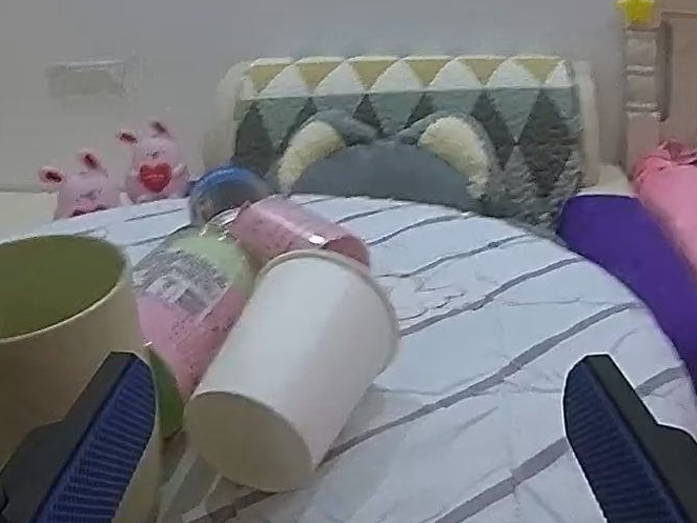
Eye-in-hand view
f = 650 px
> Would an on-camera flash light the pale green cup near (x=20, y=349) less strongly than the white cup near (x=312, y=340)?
no
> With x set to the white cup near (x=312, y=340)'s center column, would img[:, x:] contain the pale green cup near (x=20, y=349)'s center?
no
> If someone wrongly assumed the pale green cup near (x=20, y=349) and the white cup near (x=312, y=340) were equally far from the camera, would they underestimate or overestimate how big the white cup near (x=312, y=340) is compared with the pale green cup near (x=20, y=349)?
underestimate
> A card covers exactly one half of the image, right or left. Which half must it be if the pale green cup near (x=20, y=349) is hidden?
left
